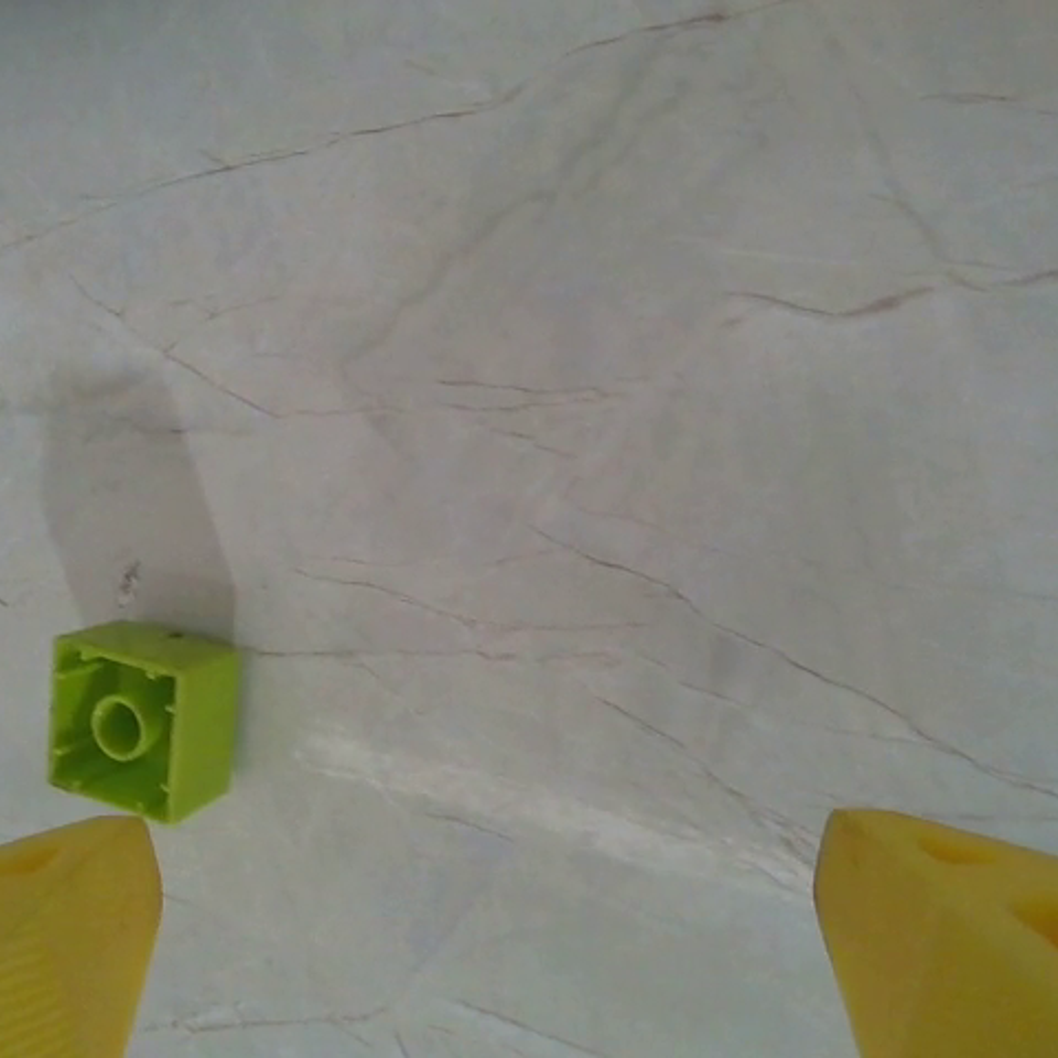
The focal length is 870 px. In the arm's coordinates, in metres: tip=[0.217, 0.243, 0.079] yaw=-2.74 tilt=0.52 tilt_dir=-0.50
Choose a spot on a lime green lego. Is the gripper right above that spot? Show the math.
Lime green lego: at (144, 693)
Spot straight below the gripper: (610, 704)
Offset right in the image: about -0.089 m
Offset up in the image: about 0.000 m
Image right, in the arm's axes = (cos(yaw), sin(yaw)) = (cos(-2.74), sin(-2.74)) = (-0.920, -0.391)
Image up, in the arm's axes = (-sin(yaw), cos(yaw)) = (0.391, -0.920)
Move = offset right * image right + offset up * image up = -0.089 * (-0.920, -0.391) + 0.000 * (0.391, -0.920) = (0.082, 0.035) m
New position = tip + move = (0.217, 0.243) + (0.082, 0.035) = (0.299, 0.278) m
Distance to move = sqrt(0.082^2 + 0.035^2) = 0.089 m
Lined up (within 0.02 m)? 0.089 >= 0.02, so no
